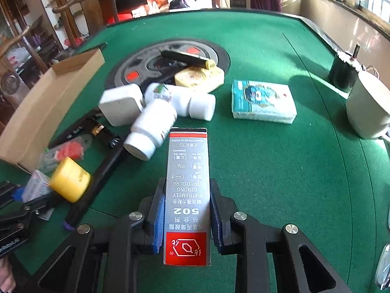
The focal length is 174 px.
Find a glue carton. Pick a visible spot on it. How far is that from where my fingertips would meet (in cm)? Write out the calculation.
Where the fingertips would meet: at (187, 190), depth ≈ 12.9 cm
Glue carton: at (188, 192), depth ≈ 9.8 cm
Forward = object depth − fingertip depth = 9.8 − 12.9 = -3.1 cm
Right of the fingertips ≈ 0.0 cm
Down from the fingertips ≈ -0.8 cm
Total distance = √(forward² + right² + down²) = √((-3.1)² + 0.0² + (-0.8)²) = 3.2 cm
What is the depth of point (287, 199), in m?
0.13
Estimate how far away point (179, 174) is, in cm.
10.4
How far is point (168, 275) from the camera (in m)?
0.11
